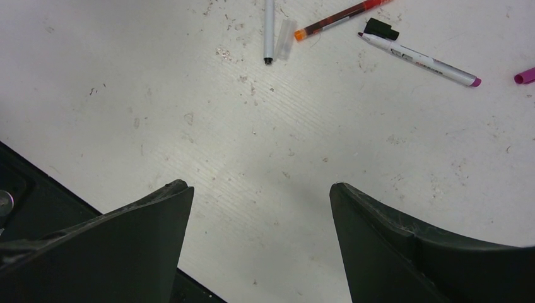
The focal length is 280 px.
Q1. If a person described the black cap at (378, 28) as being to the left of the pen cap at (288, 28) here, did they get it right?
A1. No.

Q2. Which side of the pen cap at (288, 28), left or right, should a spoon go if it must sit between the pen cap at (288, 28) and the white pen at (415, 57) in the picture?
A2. Right.

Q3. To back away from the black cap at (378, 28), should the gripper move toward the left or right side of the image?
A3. Left.

